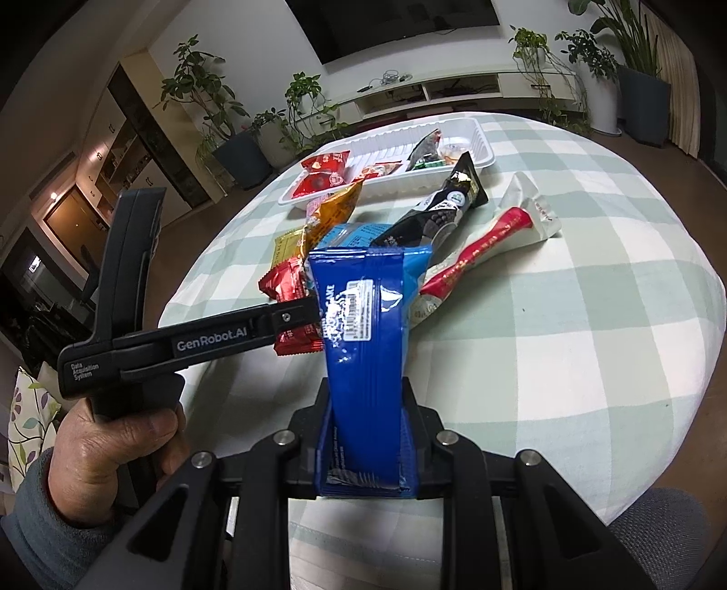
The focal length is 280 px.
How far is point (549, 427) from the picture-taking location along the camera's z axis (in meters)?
0.111

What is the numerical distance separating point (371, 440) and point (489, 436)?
68 millimetres

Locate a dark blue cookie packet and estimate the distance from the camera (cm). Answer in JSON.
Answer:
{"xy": [364, 344], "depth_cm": 9.9}

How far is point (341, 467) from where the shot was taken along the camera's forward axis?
0.098 meters

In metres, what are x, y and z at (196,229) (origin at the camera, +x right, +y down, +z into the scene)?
(-1.732, -0.877, 2.351)

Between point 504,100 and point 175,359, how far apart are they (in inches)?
84.65

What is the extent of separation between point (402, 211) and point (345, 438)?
9.12 inches

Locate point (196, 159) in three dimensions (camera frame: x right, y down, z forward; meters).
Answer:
(-1.828, -1.685, 2.245)

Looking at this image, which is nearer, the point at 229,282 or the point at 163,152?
the point at 229,282

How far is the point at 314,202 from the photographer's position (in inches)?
11.78

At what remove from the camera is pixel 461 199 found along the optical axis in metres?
0.193

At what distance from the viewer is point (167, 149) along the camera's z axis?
208.6cm

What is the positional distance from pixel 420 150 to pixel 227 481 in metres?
0.349

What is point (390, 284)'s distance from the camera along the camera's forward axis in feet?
0.341

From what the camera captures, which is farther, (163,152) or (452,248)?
(163,152)

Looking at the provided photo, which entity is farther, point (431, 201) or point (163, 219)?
point (163, 219)

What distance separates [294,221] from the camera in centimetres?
34.4

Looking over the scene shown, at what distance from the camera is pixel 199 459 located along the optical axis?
61mm
